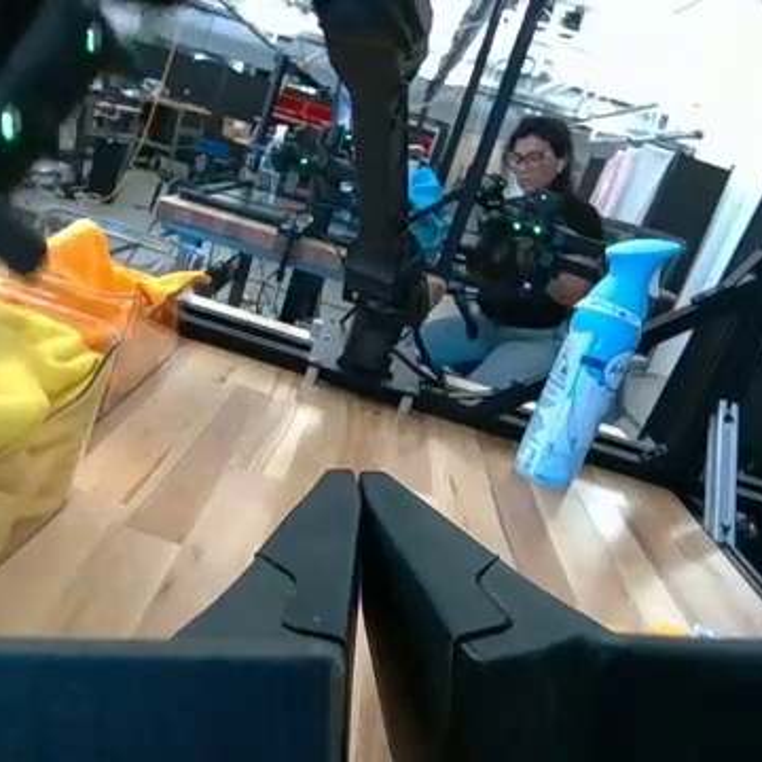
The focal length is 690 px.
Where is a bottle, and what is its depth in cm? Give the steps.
Pixel: (600, 346)
Endpoints: (537, 482), (645, 239)
Apparent size = √((645 − 537)² + (482 − 239)²) = 266 px
Actual size ≈ 24.2 cm
Depth = focal length × actual size / apparent size = 690 × 24.2 / 266 = 62.8 cm
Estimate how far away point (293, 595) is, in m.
0.066
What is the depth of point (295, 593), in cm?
6.6
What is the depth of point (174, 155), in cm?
411.8
